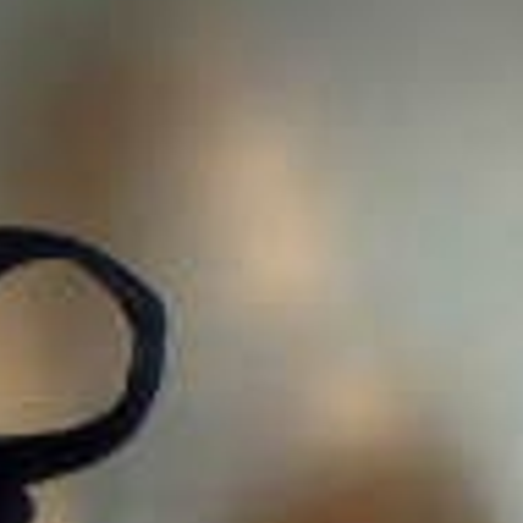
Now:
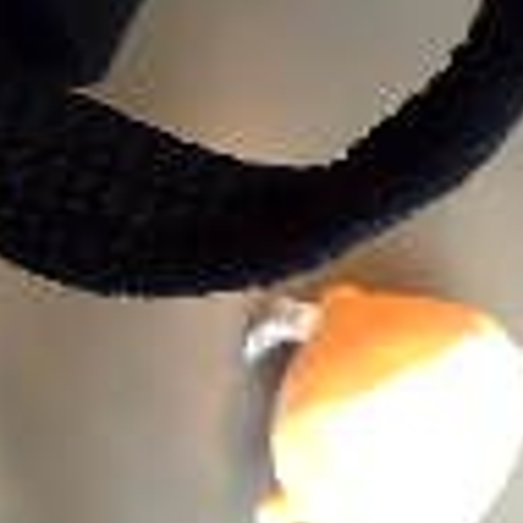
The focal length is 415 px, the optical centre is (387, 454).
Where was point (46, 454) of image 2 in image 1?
out of view
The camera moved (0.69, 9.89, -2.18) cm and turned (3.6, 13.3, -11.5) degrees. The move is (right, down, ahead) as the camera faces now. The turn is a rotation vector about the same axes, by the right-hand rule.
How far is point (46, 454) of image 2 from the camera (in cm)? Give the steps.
In image 1: out of view, so can't triangulate
Depth by eye ≈ 12.1 cm
